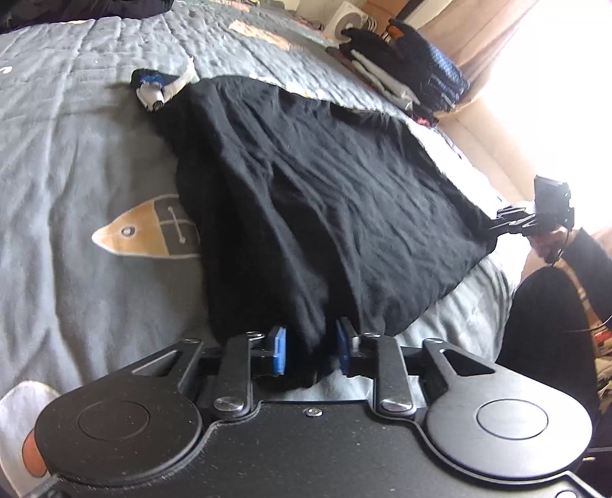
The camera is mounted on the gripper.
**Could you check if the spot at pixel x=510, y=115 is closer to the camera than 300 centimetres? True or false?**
True.

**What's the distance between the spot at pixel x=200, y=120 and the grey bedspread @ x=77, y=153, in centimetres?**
10.5 centimetres.

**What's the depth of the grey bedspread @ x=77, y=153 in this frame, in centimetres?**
15.2 centimetres.

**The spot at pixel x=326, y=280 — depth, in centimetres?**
16.3 centimetres.

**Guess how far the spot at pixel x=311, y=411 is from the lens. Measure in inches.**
2.4 inches.

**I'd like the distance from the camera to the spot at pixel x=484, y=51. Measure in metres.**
1.200 metres.

